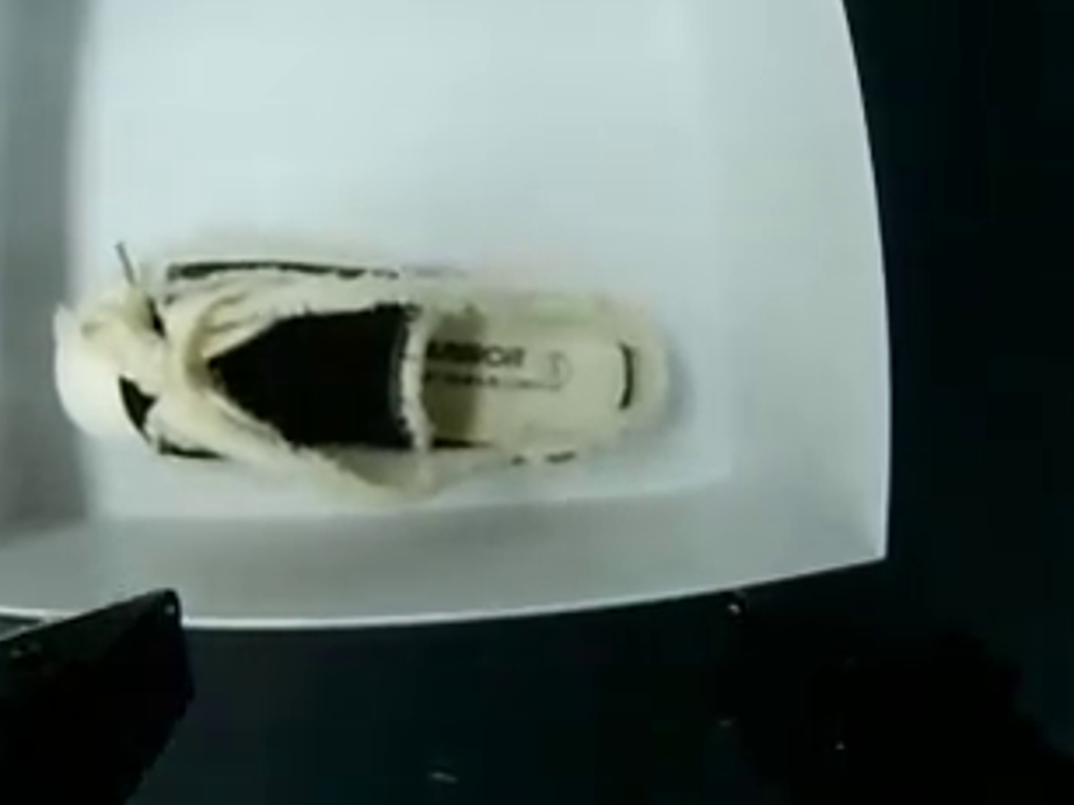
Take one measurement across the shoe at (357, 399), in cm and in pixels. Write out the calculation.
Physical span: about 8.2 cm
Edges: (350, 491), (368, 271)
Span in pixels = sqrt((368 - 350)^2 + (491 - 271)^2) = 221 px
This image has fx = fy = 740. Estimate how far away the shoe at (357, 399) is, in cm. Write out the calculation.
Distance = focal length * physical span / span in pixels = 740 * 8.2 / 221 = 27.5 cm
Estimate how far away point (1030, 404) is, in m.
0.34
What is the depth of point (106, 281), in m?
0.34
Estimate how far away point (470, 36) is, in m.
0.34
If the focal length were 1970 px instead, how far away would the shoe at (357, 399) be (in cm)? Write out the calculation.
Distance = focal length * physical span / span in pixels = 1970 * 8.2 / 221 = 73.1 cm
